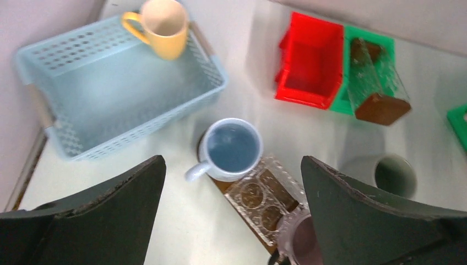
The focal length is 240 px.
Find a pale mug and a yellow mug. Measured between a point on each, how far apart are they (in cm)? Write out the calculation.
Pale mug: at (231, 144), depth ≈ 44.7 cm
Yellow mug: at (162, 19), depth ≈ 45.5 cm
Gap across the image ≈ 27.6 cm
Depth gap = 45.5 - 44.7 = 0.8 cm
Distance = √(gap across the image² + depth gap²) = √(27.6² + 0.8²) = 27.6 cm
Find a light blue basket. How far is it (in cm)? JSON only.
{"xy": [112, 91], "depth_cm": 46.8}
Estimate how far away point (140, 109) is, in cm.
46.8
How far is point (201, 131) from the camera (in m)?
0.479
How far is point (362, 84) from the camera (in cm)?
47.1
